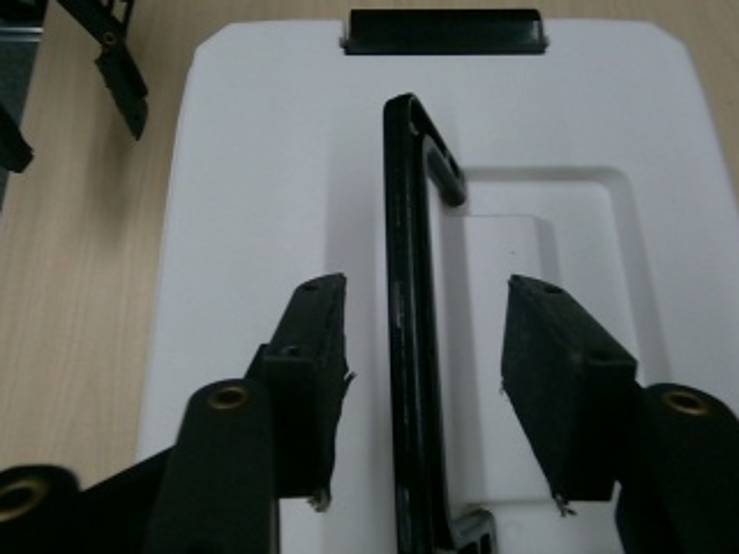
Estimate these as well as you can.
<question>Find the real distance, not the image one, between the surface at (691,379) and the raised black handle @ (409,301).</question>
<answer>0.094 meters</answer>
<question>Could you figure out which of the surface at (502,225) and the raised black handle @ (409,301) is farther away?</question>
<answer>the surface at (502,225)</answer>
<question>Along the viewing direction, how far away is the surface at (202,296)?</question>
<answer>0.143 meters</answer>
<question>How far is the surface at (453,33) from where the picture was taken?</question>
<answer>0.174 meters</answer>
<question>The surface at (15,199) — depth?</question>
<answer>0.316 meters</answer>
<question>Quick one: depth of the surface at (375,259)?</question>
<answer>0.146 meters</answer>
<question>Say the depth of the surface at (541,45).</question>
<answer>0.174 meters</answer>
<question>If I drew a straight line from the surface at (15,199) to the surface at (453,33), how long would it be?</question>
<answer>0.291 meters</answer>
